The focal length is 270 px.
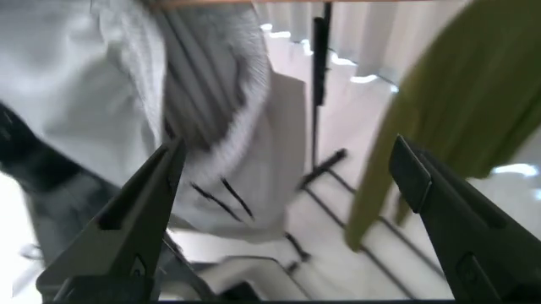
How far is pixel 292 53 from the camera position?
1.822 meters

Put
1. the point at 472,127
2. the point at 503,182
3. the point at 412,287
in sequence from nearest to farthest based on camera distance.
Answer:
the point at 472,127, the point at 412,287, the point at 503,182

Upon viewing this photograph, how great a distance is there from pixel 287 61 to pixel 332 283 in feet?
4.355

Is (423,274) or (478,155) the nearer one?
(478,155)

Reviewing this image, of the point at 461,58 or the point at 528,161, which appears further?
the point at 528,161

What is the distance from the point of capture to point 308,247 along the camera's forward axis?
3.563ft

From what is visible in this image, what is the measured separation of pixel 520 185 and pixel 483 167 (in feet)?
2.696

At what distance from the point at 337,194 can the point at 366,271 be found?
0.330 m

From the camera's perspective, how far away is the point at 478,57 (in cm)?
36.5

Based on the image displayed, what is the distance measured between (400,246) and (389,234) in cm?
5.6

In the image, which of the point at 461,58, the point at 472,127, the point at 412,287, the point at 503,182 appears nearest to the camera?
the point at 461,58

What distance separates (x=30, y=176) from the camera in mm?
405

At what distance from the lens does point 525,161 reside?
3.750ft

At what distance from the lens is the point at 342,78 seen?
1637 mm

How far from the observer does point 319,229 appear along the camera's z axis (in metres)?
1.126

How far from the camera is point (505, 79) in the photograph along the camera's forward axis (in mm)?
412

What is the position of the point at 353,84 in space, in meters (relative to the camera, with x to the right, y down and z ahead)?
(0.497, -0.398, 1.603)

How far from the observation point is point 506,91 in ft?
1.427

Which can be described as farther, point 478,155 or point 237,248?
point 237,248

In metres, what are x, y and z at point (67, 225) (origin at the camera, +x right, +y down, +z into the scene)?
(-0.303, 0.111, 0.413)

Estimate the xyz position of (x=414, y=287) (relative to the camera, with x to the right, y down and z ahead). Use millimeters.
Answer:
(512, 473, 957)

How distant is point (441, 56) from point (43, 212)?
24.39 inches

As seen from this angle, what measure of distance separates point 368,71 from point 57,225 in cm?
157.0
